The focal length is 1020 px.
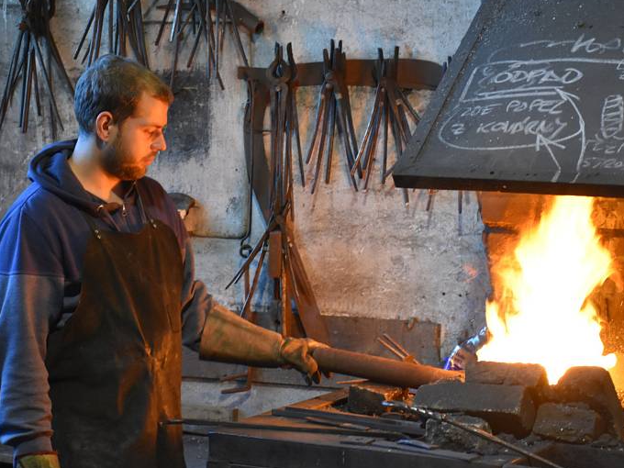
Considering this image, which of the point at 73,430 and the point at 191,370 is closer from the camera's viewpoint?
the point at 73,430

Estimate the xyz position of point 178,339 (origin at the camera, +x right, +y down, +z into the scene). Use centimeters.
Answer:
(-36, 28, 273)

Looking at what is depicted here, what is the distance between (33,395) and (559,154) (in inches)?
55.3

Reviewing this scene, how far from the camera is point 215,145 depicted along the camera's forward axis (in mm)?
4248

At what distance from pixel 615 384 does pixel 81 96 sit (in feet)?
6.55

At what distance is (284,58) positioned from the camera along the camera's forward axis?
4.12 meters

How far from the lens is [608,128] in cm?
257

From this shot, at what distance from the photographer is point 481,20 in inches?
121

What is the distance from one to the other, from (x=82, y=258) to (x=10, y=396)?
1.24 ft

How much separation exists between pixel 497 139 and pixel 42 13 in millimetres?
2387

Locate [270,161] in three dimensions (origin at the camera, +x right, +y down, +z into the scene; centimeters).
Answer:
(-17, -29, 410)

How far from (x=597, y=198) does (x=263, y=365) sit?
57.0 inches

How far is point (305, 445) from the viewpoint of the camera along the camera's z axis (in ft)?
7.97

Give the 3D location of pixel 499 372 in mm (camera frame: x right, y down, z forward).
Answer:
(496, 365, 2688)

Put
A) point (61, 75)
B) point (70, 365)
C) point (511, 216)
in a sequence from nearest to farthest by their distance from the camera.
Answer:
1. point (70, 365)
2. point (511, 216)
3. point (61, 75)

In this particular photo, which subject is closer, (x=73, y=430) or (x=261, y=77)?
(x=73, y=430)

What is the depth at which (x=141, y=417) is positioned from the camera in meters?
2.55

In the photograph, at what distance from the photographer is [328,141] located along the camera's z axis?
13.4 ft

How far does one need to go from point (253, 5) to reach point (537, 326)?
174 cm

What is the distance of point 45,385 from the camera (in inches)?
91.9

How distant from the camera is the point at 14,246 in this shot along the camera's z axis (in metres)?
2.37

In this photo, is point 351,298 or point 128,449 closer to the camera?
point 128,449

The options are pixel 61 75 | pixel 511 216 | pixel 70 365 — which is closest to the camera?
pixel 70 365
